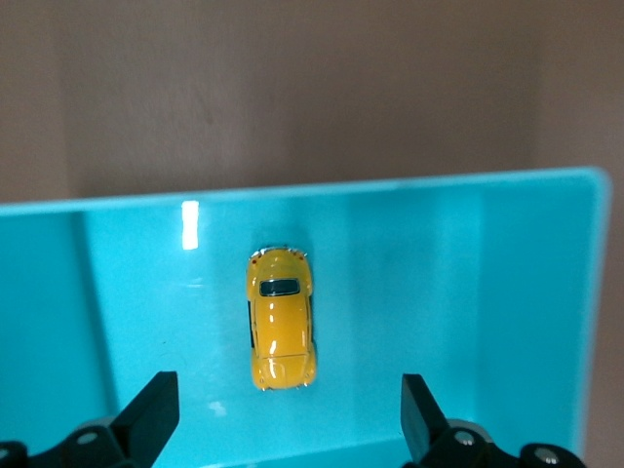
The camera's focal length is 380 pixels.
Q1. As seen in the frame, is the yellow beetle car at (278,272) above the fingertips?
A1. yes

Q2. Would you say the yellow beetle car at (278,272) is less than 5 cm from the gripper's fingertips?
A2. no

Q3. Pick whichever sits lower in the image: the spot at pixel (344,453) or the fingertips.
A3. the spot at pixel (344,453)

